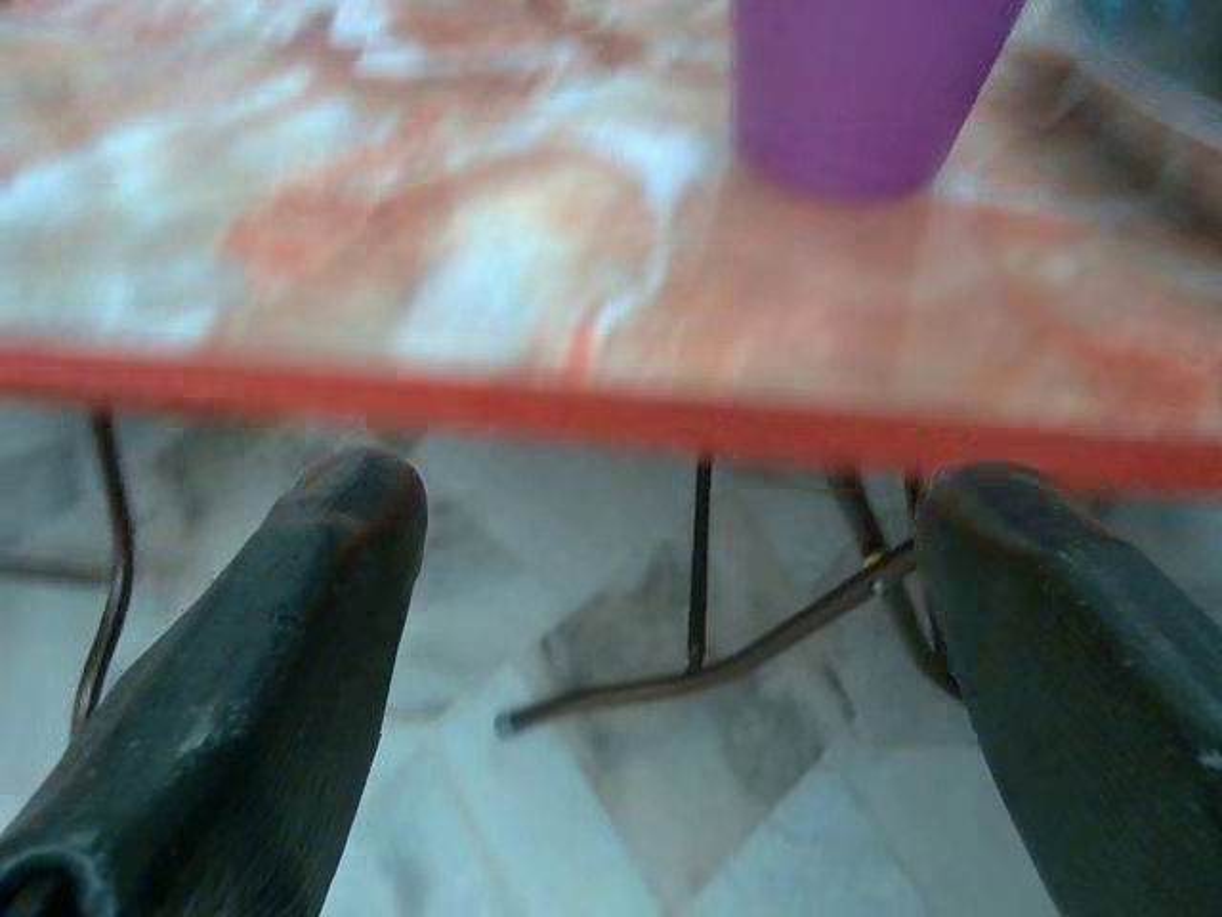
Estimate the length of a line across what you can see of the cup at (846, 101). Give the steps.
True size ≈ 5.6 cm
Opposite edges: (736, 101), (974, 101)
Size in pixels = 974 - 736 = 238 px
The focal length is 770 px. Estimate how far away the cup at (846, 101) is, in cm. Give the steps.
Depth = focal length · true size / size in pixels = 770 · 5.6 / 238 = 18.1 cm
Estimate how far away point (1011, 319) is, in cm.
17.1
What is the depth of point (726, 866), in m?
0.74
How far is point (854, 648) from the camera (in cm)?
88.6
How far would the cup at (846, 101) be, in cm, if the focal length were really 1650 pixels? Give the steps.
Depth = focal length · true size / size in pixels = 1650 · 5.6 / 238 = 38.8 cm
